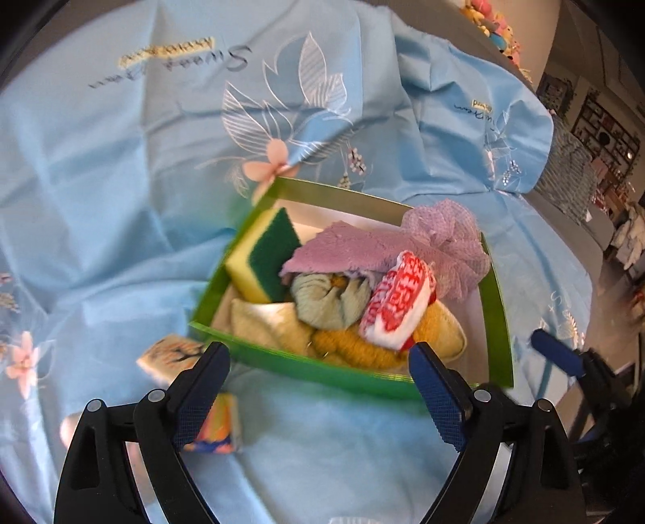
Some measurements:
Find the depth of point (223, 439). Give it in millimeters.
Roughly 150 millimeters.
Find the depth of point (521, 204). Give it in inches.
Roughly 21.0 inches.
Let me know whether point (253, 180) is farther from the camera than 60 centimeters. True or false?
False.
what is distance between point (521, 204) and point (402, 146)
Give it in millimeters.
Roughly 492 millimeters.
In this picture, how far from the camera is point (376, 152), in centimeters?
Roughly 33.8 centimeters.
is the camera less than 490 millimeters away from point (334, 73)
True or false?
True.
